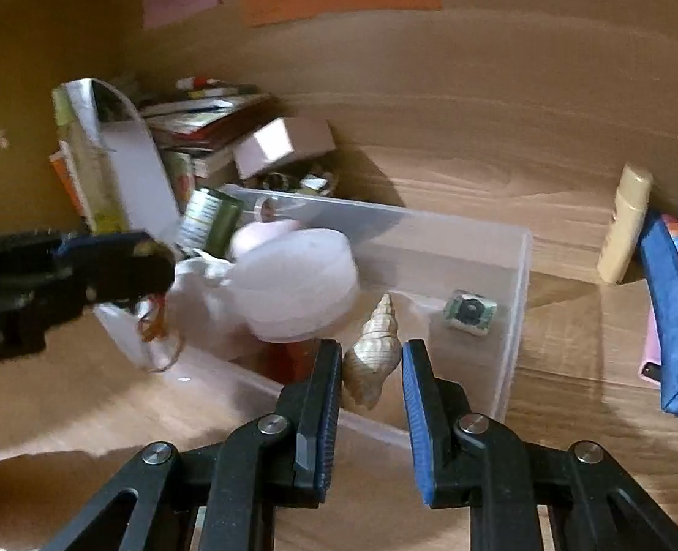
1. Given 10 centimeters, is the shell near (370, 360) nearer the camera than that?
No
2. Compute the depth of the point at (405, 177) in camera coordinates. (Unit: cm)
36.0 centimeters or so.
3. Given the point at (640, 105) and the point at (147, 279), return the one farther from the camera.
The point at (640, 105) is deeper.
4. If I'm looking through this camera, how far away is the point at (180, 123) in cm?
The depth is 30.6 centimeters.
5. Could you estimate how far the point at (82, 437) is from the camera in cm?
Around 21.8 centimeters.
